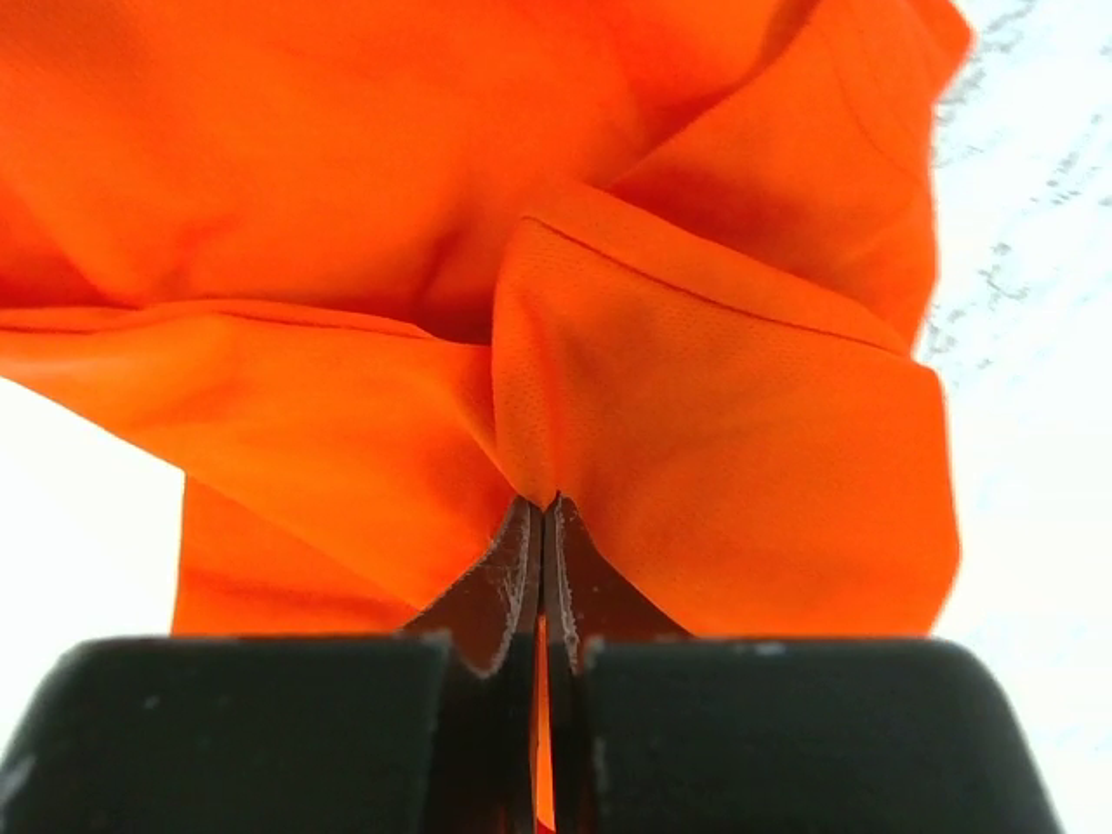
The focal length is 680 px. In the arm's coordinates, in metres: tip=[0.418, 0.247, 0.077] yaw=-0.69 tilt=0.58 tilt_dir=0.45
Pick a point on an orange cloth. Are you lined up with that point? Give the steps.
Orange cloth: at (395, 268)
Going straight down, the gripper lands at: (527, 485)
Gap right in the image ~ -0.025 m
Gap up in the image ~ 0.048 m
Image right, in the arm's axes = (cos(yaw), sin(yaw)) = (cos(-0.69), sin(-0.69)) = (0.771, -0.637)
Image up, in the arm's axes = (-sin(yaw), cos(yaw)) = (0.637, 0.771)
Move = gap right * image right + gap up * image up = -0.025 * (0.771, -0.637) + 0.048 * (0.637, 0.771) = (0.011, 0.053) m
Target = tip + move = (0.418, 0.247) + (0.011, 0.053) = (0.429, 0.300) m
Length of the move = sqrt(0.011**2 + 0.053**2) = 0.054 m
Lined up (within 0.02 m)? 0.054 >= 0.02, so no
